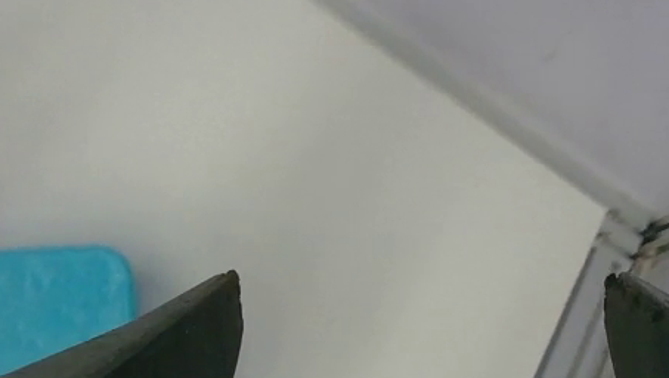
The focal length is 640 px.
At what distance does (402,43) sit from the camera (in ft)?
1.995

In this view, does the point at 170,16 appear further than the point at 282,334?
Yes

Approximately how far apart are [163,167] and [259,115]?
0.088m

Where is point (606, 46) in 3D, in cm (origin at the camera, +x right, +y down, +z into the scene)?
(21.8, -11.5, 48.9)

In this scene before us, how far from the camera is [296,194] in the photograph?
1.740ft

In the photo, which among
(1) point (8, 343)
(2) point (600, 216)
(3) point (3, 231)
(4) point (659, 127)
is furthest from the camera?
(2) point (600, 216)

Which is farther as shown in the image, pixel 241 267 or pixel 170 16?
pixel 170 16

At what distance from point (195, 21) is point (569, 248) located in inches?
15.19

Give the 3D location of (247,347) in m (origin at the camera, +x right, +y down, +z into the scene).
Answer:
(-0.062, 0.118, 0.482)

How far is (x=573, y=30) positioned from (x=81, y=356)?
483mm

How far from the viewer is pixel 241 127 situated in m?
0.541

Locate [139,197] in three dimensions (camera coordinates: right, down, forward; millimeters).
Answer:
(-143, 7, 504)

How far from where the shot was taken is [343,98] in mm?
571

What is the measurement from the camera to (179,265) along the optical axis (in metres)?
0.493

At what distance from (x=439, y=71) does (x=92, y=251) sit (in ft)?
1.135

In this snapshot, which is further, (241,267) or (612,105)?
(612,105)

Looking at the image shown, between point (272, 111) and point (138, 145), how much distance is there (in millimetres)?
109

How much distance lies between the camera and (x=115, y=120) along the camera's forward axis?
0.521m

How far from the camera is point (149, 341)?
0.343 feet

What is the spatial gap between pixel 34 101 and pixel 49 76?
2.3 centimetres

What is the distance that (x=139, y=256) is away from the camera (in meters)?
0.489

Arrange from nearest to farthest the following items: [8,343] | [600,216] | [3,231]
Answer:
[8,343], [3,231], [600,216]

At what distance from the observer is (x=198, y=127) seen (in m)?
0.533
